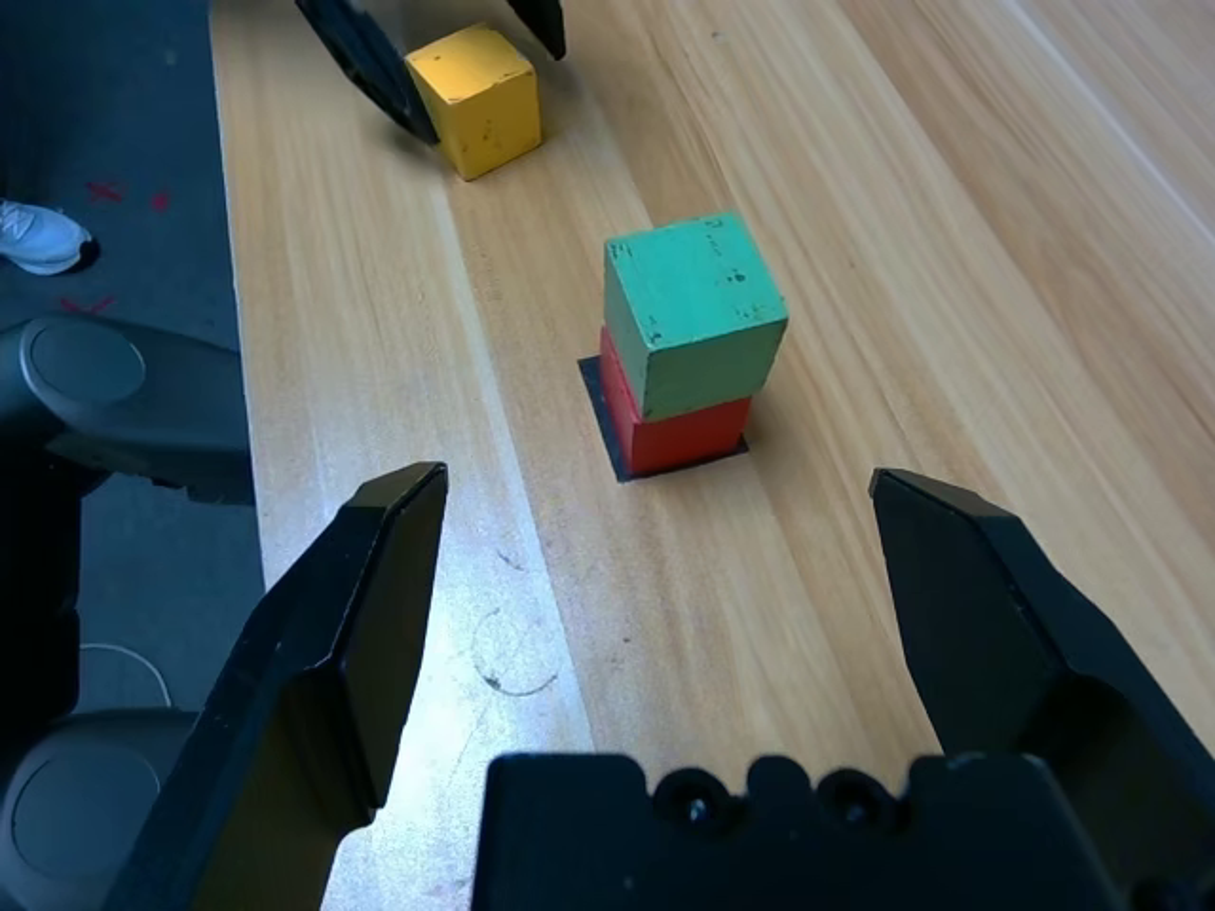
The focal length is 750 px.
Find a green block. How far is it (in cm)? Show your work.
Position in the image: (693, 304)
Edge pixels: (671, 225), (719, 402)
Span in pixels = sqrt((719 - 671)^2 + (402 - 225)^2) = 183 px
Actual span: about 5.4 cm
Distance = focal length * actual span / span in pixels = 750 * 5.4 / 183 = 22.1 cm
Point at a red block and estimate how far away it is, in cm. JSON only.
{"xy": [703, 435], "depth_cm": 24.9}
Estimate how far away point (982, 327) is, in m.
0.291
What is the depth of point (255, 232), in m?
0.315
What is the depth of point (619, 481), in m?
0.263
